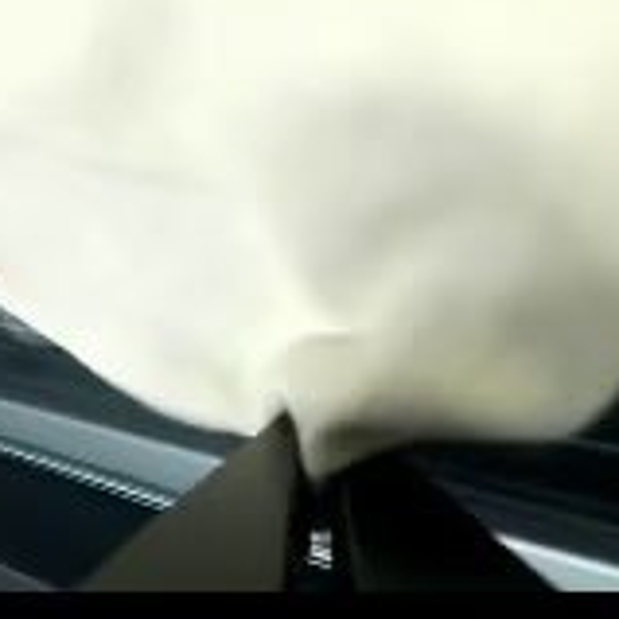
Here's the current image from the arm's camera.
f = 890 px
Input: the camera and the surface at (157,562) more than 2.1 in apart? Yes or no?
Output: Yes
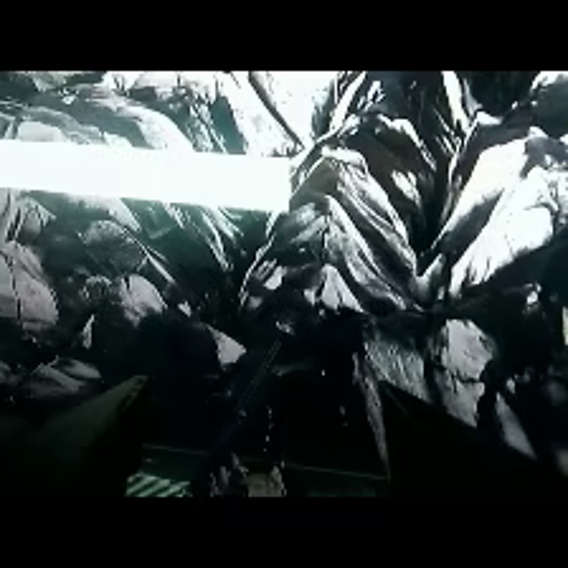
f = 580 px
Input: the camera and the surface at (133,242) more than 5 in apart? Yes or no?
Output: Yes
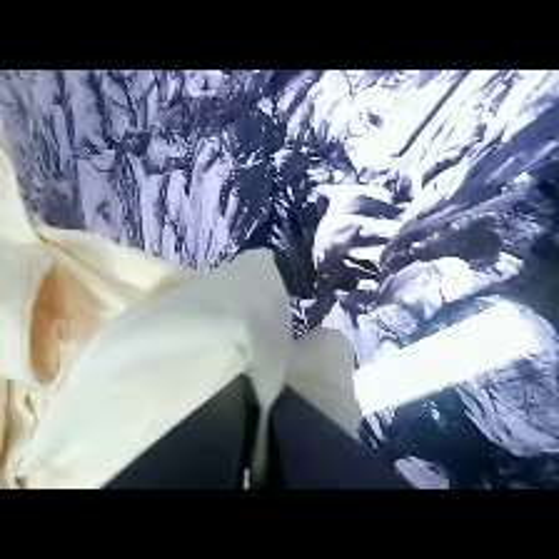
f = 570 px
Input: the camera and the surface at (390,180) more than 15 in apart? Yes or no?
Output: No
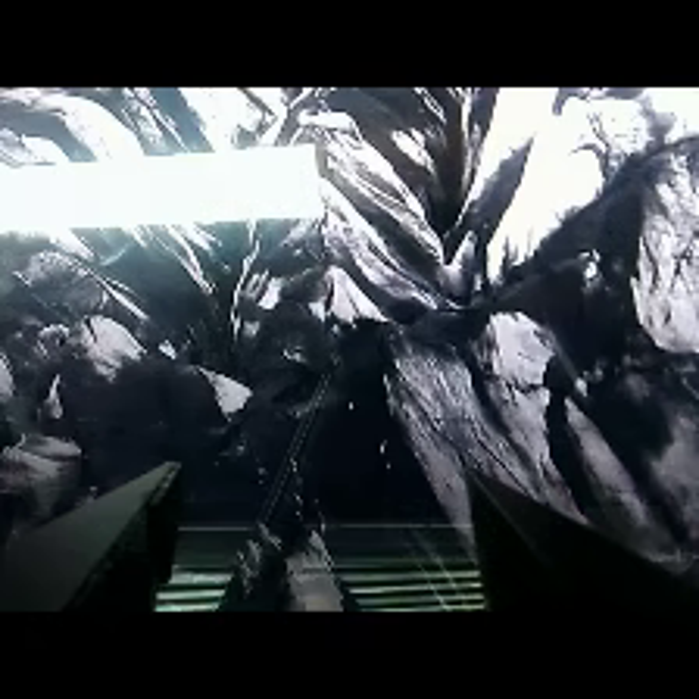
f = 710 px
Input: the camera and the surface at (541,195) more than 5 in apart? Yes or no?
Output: Yes
